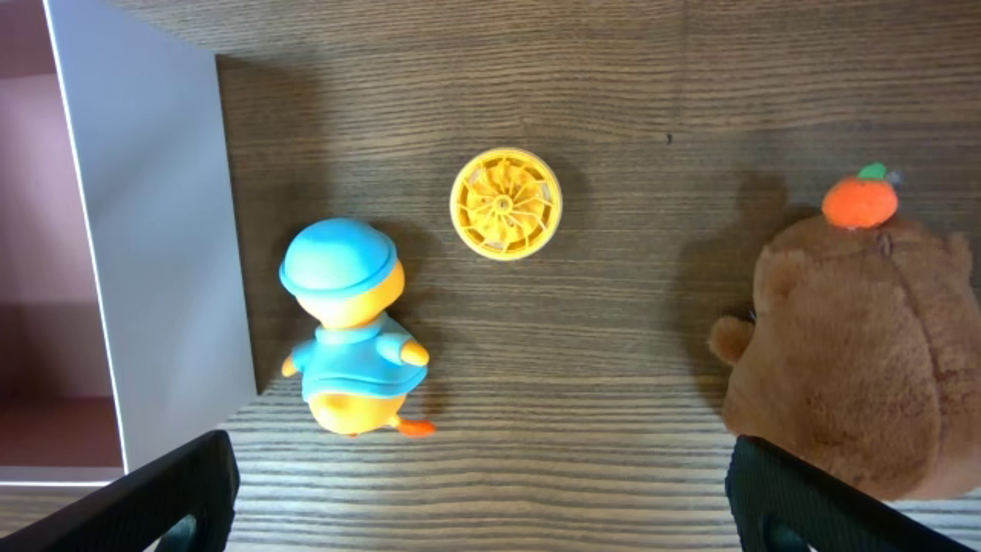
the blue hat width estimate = 49 millimetres
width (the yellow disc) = 50 millimetres
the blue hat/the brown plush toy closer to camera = The brown plush toy
